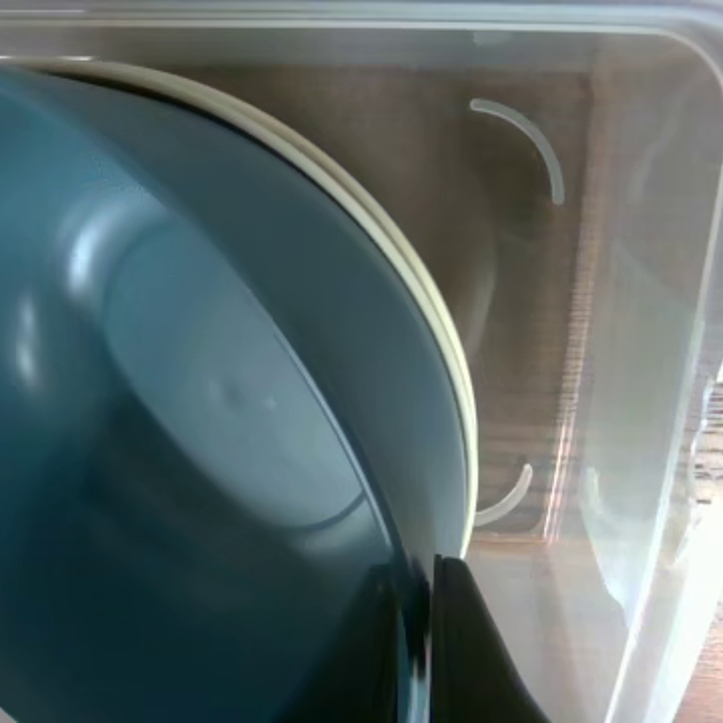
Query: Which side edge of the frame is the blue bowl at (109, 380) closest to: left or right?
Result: left
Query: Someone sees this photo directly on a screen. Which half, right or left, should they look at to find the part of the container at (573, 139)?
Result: right
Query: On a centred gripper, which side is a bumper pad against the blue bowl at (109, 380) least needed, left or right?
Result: right
